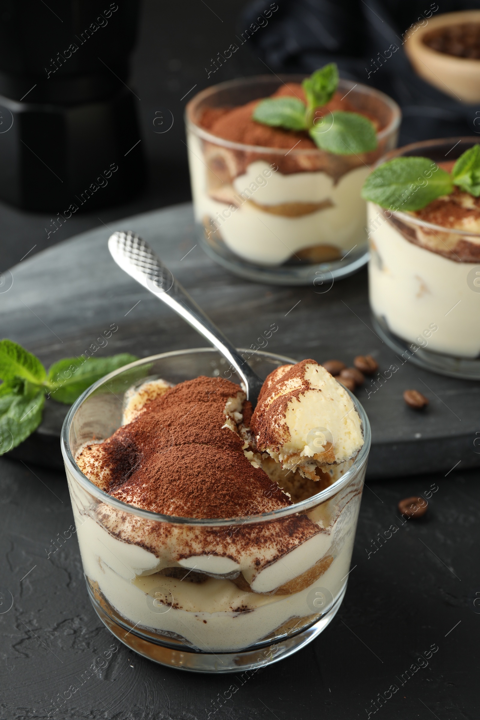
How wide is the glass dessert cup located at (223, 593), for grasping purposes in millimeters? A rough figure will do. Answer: Roughly 90 mm.
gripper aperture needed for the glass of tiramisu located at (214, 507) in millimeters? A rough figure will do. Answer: Roughly 88 mm.
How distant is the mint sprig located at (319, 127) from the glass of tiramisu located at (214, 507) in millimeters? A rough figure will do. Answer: Roughly 234 mm.
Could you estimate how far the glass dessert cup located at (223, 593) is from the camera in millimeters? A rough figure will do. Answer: Roughly 307 mm.
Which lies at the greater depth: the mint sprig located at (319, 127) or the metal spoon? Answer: The mint sprig.
